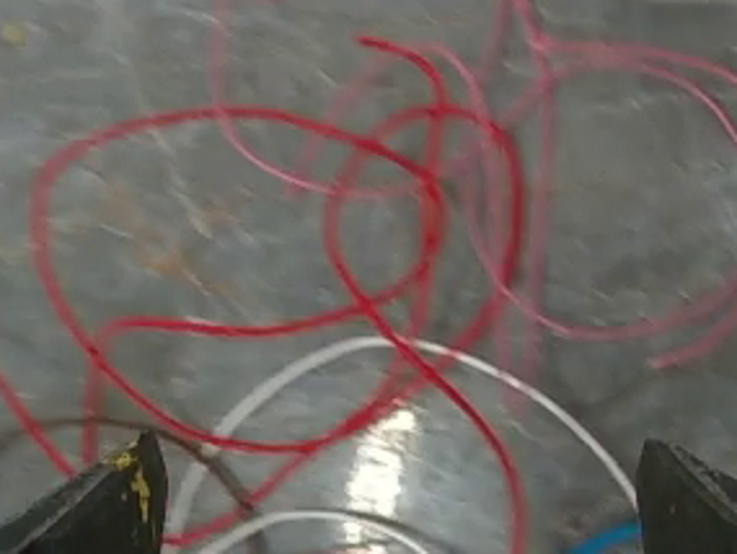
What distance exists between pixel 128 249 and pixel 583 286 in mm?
124

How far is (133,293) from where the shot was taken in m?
0.277

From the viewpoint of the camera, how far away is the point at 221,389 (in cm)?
26.4

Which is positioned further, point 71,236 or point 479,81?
point 71,236

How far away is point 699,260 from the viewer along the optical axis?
9.08 inches

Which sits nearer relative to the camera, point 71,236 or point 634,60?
point 634,60

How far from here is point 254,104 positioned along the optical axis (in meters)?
0.275

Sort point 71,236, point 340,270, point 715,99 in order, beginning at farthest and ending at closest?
1. point 71,236
2. point 340,270
3. point 715,99

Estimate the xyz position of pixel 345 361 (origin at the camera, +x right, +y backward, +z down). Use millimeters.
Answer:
(-6, -254, 21)

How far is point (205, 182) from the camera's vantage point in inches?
10.85

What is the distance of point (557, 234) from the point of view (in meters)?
0.243

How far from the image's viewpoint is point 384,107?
262 mm

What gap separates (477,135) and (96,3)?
12.1 cm

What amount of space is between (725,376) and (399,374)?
77 millimetres

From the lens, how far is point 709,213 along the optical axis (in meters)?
0.232

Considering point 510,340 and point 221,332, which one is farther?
point 221,332

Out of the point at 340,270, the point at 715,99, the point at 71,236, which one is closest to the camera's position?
the point at 715,99

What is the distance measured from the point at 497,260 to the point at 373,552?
0.253 ft

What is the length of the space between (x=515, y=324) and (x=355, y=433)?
4.8 centimetres

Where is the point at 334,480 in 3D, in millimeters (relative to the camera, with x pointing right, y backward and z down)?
(-8, -250, 51)

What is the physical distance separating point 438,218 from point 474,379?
0.135ft

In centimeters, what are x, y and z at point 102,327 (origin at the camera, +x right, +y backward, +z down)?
(-7.2, -27.9, 1.4)

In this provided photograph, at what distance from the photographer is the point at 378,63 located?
0.869ft
